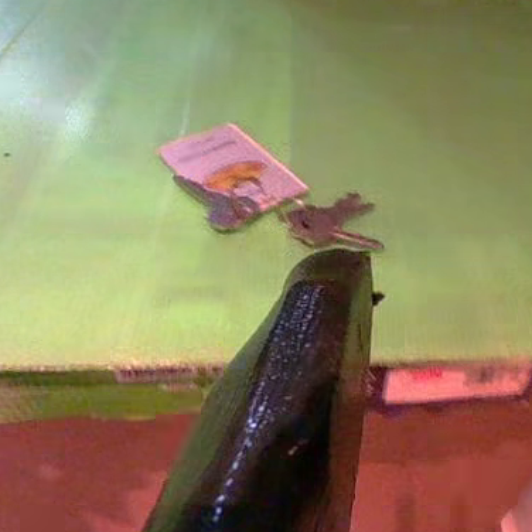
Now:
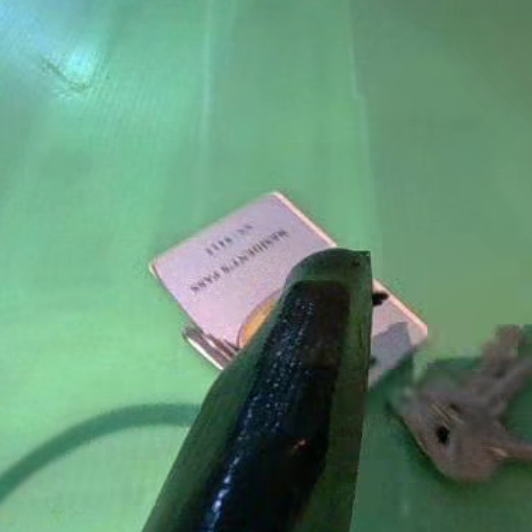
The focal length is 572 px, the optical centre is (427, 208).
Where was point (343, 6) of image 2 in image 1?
[286, 39]
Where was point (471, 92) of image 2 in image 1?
[359, 95]
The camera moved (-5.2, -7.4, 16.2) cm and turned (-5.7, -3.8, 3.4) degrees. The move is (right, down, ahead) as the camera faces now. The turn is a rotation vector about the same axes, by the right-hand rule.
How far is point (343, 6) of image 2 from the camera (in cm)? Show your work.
Same point in image 1: (286, 39)
Lens distortion: small
With the camera's turn undone = (286, 39) rotated by (5.7, 3.8, -3.4) degrees = (310, -14)
Shift in x = 310 - 343 = -33 px
Pixels from centre = 310 - 427 = -117 px
Depth = (focal length · move right - pixels from centre · move ahead) / shift = (572 · (-5.2) - (-117) · 16.2) / (-33) = (-2974.4 - (-1895.4)) / (-33) = -1079 / (-33) = 32.7 cm
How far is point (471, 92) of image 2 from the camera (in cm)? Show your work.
Same point in image 1: (359, 95)
Lens distortion: small
With the camera's turn undone = (359, 95) rotated by (5.7, 3.8, -3.4) degrees = (388, 39)
Shift in x = 388 - 471 = -83 px
Pixels from centre = 388 - 427 = -39 px
Depth = (focal length · move right - pixels from centre · move ahead) / shift = (572 · (-5.2) - (-39) · 16.2) / (-83) = (-2974.4 - (-631.8)) / (-83) = -2342.6 / (-83) = 28.2 cm
